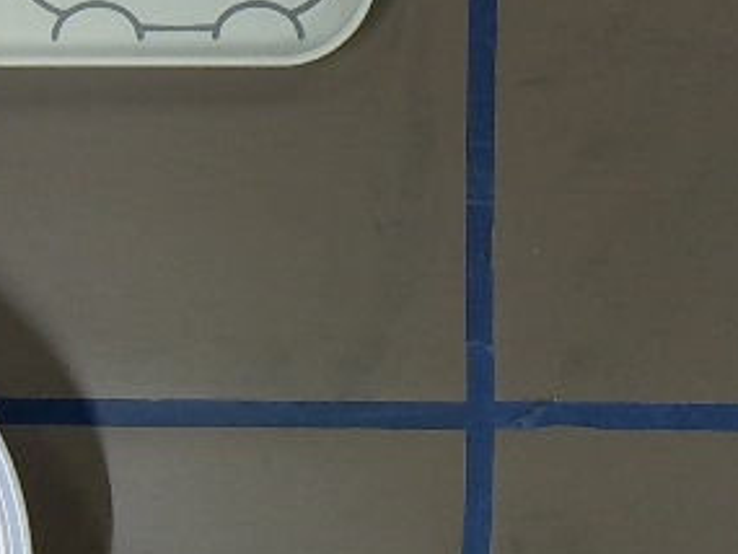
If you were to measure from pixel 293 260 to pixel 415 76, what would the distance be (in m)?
0.08

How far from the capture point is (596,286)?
1.383ft

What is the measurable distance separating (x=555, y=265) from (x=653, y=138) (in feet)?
0.19

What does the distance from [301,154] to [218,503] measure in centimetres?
12.9

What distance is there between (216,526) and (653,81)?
0.22 meters

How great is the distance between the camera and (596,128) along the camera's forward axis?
1.377 ft

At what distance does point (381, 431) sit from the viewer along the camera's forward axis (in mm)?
429

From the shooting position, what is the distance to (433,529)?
42.9cm

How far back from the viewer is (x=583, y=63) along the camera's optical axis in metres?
0.42

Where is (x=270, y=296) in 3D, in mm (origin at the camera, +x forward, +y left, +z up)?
(431, 35, -7)

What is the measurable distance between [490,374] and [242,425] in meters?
0.09

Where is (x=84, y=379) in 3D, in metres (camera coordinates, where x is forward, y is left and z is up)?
(0.437, 0.101, -0.037)

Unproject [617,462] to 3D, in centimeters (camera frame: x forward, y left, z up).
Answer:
(42.3, -8.9, -6.7)

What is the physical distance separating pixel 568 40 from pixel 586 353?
0.11 meters

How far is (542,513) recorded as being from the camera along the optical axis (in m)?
0.43

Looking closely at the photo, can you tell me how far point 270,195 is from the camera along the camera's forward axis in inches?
16.90

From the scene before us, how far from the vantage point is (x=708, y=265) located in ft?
1.37

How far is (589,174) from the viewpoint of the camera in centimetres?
42.1
